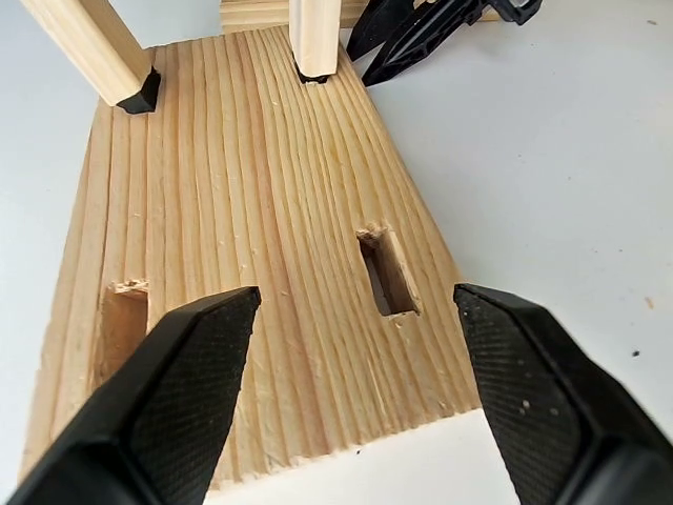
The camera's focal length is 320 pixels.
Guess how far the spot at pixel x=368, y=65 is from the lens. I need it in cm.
21.7 centimeters
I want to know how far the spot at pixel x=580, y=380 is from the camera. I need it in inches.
2.2 inches
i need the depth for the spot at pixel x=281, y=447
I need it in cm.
9.4 centimeters
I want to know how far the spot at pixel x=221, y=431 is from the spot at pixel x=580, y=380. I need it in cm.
7.6 centimeters
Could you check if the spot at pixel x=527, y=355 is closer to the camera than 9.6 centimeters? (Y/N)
Y
